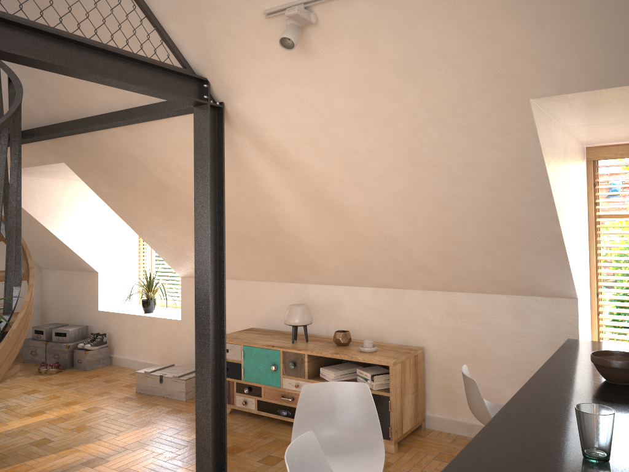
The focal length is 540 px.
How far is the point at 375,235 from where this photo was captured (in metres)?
3.98

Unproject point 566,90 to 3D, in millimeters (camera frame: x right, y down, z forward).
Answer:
(1168, -569, 2521)

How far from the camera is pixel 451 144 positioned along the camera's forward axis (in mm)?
3032

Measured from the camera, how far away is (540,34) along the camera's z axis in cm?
236

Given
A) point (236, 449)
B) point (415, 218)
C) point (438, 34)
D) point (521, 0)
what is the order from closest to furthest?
1. point (521, 0)
2. point (438, 34)
3. point (415, 218)
4. point (236, 449)

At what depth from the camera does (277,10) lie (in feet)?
8.88

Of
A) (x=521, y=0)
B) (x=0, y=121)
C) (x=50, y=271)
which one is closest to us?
(x=521, y=0)

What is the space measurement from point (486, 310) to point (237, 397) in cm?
219

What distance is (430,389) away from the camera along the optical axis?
429 cm

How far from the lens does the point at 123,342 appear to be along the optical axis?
6.39 metres

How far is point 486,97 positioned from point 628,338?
2.48 meters

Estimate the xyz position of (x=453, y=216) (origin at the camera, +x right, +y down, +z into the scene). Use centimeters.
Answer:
(89, 2, 350)

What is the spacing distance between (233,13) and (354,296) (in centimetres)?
266

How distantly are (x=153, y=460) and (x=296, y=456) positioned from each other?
2.37 m

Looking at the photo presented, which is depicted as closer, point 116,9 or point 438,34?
point 438,34

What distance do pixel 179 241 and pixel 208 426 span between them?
228 cm

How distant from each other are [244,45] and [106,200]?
2706mm

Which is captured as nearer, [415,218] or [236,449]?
[415,218]

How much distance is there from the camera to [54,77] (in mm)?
3849

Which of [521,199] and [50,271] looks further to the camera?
[50,271]

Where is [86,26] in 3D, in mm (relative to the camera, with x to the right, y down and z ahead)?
(-1392, -1138, 3329)

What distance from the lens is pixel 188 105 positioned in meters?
3.35

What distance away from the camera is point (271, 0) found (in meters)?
2.71
